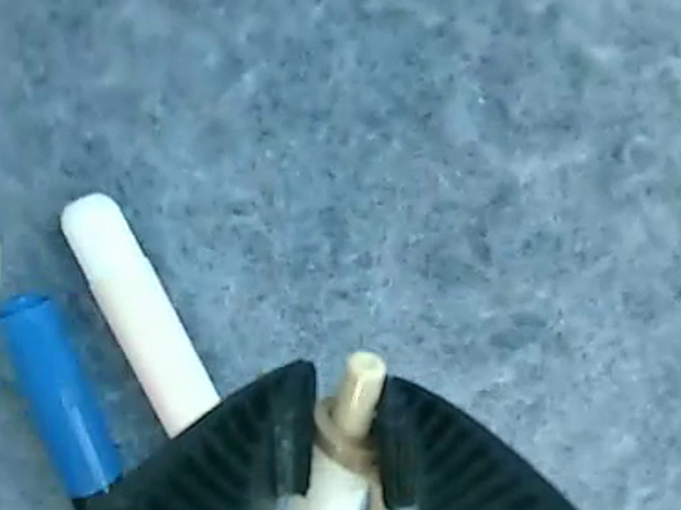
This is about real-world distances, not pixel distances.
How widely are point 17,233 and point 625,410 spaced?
13.0 cm

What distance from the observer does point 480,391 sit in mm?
174

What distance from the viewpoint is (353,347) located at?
17.3 centimetres

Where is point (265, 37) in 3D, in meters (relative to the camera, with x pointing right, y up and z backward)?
(-0.015, 0.042, -0.161)

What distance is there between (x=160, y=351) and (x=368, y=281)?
43 millimetres

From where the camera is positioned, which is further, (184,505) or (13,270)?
(13,270)

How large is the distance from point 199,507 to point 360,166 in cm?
8.5

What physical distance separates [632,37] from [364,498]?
0.102m

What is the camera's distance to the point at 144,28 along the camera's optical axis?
6.36 inches

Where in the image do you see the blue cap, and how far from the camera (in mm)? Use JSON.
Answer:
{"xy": [57, 397], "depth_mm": 166}

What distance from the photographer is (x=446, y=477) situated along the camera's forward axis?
0.338 ft

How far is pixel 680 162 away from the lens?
0.164 meters

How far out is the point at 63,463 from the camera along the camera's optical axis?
0.167 m

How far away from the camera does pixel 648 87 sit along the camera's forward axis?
161 mm

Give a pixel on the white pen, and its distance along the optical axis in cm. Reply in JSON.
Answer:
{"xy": [138, 310], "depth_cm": 16.5}

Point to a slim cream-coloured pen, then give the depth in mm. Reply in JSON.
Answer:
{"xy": [338, 476], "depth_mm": 121}

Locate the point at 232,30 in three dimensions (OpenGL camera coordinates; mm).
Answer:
(-21, 44, -161)

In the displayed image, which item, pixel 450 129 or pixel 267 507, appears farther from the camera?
pixel 450 129

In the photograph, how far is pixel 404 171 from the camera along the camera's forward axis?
16.6 centimetres
